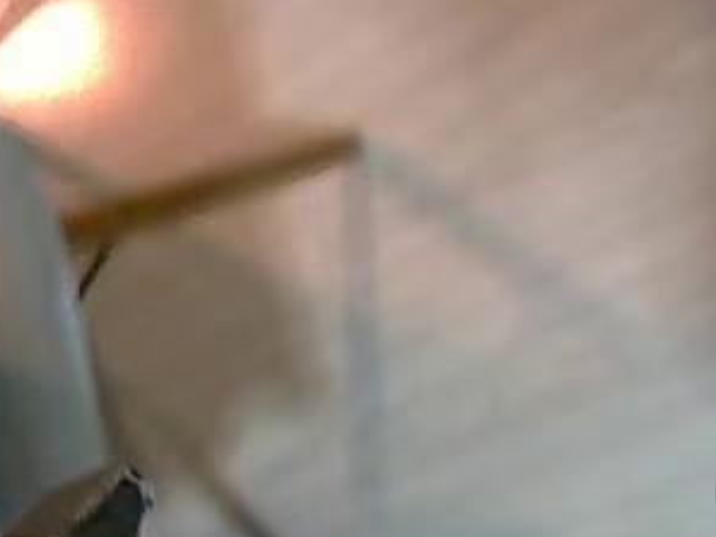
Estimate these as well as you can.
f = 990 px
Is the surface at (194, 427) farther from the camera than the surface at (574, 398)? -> yes
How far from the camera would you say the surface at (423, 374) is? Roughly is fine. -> 730 mm
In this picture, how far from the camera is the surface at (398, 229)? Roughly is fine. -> 731 mm
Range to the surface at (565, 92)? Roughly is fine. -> 665 mm
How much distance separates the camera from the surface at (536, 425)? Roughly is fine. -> 691 mm
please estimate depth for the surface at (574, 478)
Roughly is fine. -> 680 mm
